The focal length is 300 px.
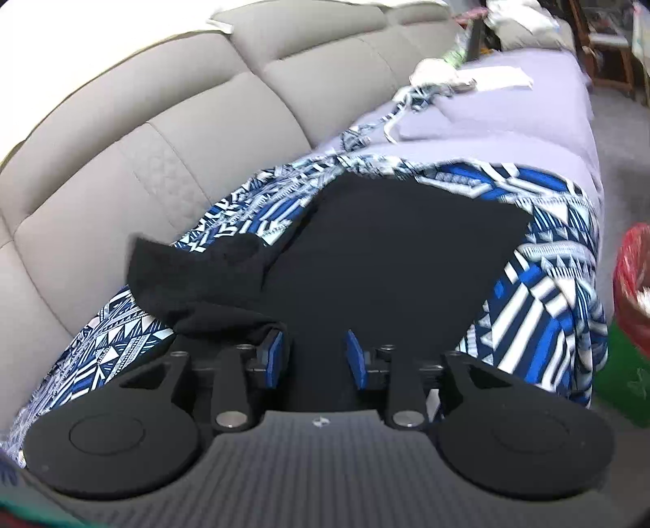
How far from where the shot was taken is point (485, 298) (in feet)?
0.497

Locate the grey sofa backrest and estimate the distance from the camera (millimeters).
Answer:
(134,174), 438 millimeters

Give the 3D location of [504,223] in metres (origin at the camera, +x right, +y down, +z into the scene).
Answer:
(0.133, -0.025, 0.190)

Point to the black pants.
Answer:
(390, 252)

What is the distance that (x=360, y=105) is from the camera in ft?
2.336

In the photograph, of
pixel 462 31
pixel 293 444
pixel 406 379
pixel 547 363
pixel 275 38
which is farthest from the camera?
pixel 462 31

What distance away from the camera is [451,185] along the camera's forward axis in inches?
9.81

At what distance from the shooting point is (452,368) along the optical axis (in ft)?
0.256

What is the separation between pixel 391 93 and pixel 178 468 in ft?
3.004

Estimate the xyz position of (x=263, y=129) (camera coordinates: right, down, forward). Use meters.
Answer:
(-0.114, -0.262, 0.574)

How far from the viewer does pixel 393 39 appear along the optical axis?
2.696 ft

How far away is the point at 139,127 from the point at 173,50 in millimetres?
201

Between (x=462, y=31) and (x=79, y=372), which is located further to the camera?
(x=462, y=31)

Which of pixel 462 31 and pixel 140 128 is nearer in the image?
pixel 140 128

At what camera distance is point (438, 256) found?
181 mm

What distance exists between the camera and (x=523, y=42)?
793mm

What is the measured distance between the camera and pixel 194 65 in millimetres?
514

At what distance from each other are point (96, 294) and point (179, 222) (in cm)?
19.5

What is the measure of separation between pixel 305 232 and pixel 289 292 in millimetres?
83
